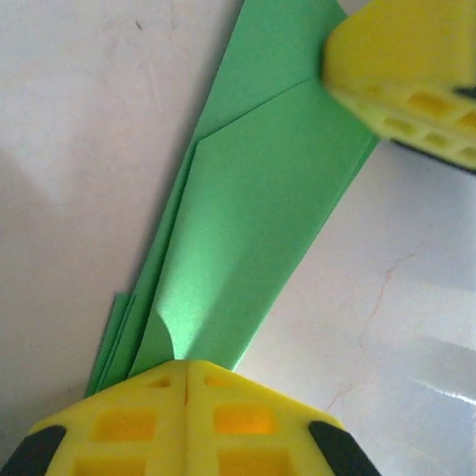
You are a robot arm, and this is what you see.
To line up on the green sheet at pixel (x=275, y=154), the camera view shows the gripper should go up.
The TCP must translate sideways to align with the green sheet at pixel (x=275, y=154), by 2 centimetres right.
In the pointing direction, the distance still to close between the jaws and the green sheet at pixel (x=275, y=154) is 3 centimetres.
